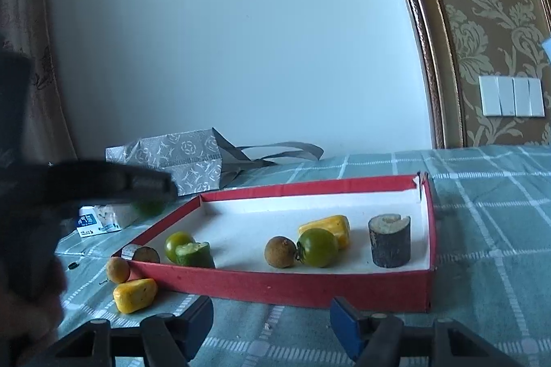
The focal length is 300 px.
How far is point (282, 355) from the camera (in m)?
0.180
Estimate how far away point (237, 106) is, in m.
0.778
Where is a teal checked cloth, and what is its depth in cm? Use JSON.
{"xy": [505, 254], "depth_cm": 19.9}
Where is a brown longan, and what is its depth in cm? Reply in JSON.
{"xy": [279, 252], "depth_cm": 25.8}
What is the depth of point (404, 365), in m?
0.134
